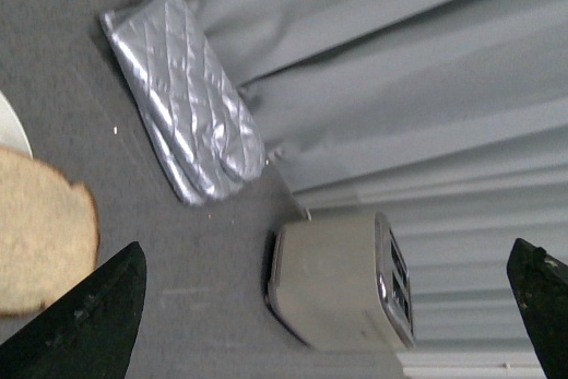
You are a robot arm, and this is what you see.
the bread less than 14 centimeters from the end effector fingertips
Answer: No
